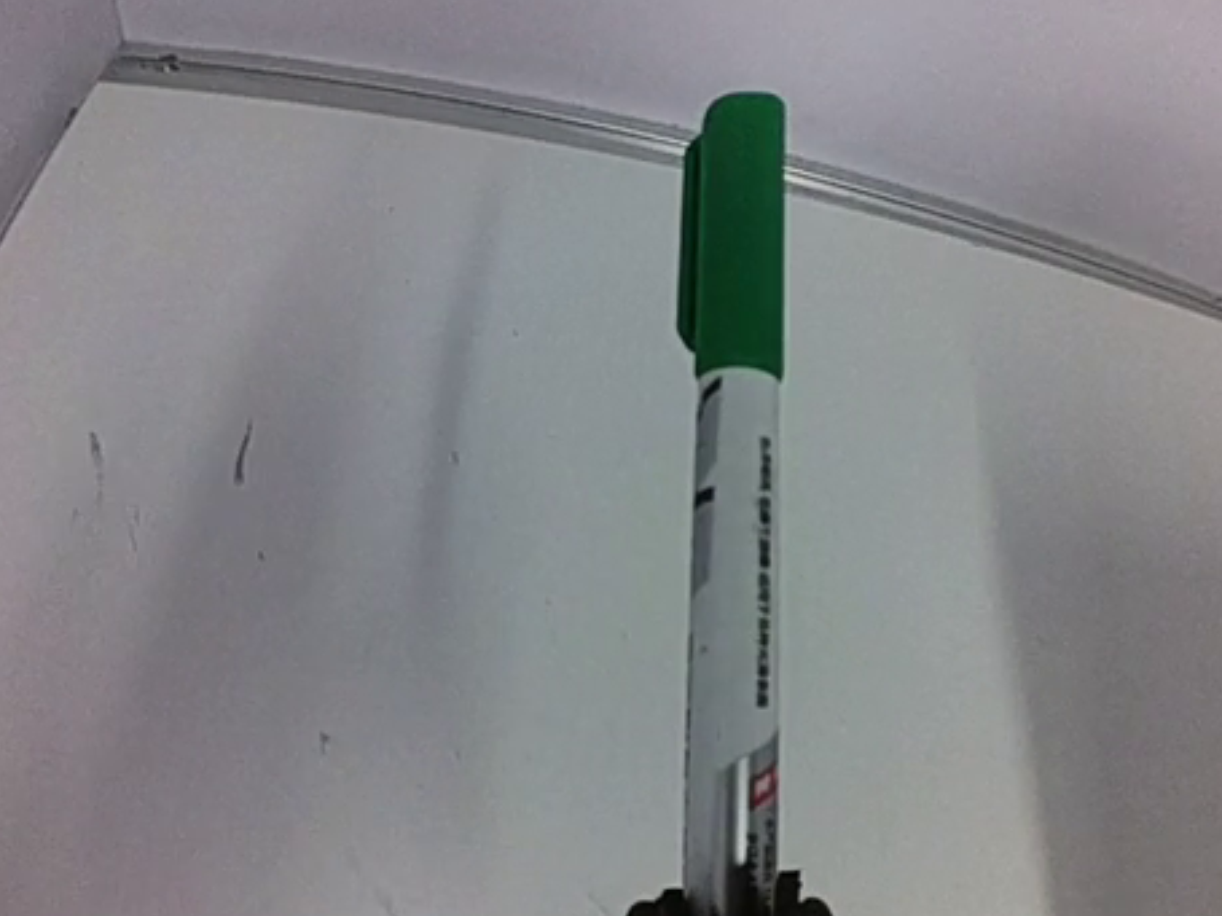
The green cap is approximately 12 millimeters in width.
